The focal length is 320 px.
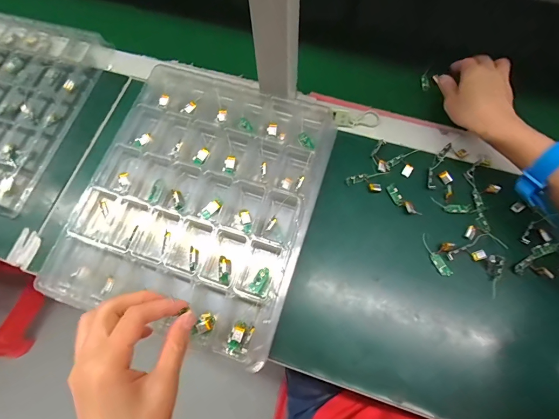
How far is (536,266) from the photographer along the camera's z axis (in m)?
0.355

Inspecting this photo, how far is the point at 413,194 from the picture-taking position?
0.393 m

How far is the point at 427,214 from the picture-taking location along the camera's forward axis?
0.383m

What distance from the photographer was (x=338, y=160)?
0.411 m

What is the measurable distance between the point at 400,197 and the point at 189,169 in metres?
0.257

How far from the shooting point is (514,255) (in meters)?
0.359

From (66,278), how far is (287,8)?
0.362 m

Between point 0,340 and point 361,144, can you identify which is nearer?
point 361,144

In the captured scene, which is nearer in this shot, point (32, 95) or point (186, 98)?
point (186, 98)

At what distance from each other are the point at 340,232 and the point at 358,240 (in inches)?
0.96

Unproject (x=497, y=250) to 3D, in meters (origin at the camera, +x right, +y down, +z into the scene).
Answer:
(0.248, 0.047, 0.363)

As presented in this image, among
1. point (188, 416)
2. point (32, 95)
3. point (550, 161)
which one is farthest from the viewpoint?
point (188, 416)

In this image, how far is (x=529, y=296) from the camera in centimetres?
35.3

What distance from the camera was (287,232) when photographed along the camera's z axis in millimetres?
356

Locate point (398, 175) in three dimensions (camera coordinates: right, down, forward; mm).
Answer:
(151, -43, 404)

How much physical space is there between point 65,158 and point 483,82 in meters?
0.550

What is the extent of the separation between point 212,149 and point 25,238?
0.857ft

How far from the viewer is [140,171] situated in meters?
0.376

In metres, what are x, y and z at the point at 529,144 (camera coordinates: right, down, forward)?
(0.261, -0.067, 0.332)

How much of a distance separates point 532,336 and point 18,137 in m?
0.685

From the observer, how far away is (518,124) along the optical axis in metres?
0.345

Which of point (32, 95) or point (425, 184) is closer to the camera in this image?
point (425, 184)

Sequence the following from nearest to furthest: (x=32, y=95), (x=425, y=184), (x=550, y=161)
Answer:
(x=550, y=161) < (x=425, y=184) < (x=32, y=95)
